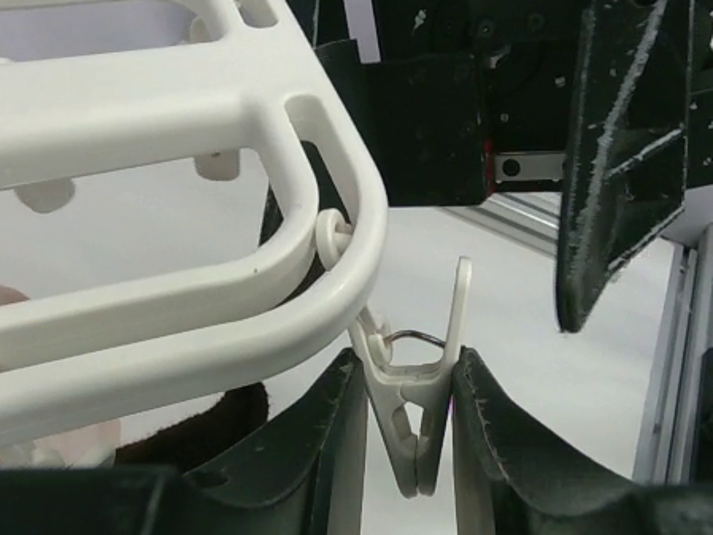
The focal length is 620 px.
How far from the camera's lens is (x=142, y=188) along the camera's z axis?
2.241 feet

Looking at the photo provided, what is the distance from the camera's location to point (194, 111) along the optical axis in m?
0.131

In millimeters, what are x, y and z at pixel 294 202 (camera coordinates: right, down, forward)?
(-12, -12, 120)

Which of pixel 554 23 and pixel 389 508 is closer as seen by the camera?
pixel 554 23

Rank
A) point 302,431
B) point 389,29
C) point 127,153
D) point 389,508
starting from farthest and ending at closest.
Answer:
point 389,508 > point 389,29 > point 127,153 > point 302,431

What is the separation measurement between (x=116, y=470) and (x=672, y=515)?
31mm

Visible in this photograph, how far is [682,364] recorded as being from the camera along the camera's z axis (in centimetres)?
61.8

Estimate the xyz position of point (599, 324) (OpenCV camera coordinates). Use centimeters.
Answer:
(25.7, 6.1, 63.8)

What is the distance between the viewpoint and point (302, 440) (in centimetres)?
8.9

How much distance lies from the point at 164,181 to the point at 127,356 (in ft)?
2.050

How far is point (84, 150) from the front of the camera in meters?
0.127

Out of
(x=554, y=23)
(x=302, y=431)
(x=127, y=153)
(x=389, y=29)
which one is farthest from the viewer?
(x=389, y=29)

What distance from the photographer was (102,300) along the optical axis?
4.18 inches

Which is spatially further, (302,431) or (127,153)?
(127,153)

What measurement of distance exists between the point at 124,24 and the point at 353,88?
688mm

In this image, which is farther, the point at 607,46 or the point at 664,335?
the point at 664,335

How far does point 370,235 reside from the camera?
11.3 centimetres

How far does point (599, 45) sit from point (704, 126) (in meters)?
0.147

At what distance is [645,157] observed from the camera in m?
0.154

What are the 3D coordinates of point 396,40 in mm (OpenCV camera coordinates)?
(13, -75, 207)

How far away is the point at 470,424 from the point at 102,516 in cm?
7.1

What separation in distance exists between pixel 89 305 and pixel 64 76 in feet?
0.177

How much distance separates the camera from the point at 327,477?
82 millimetres
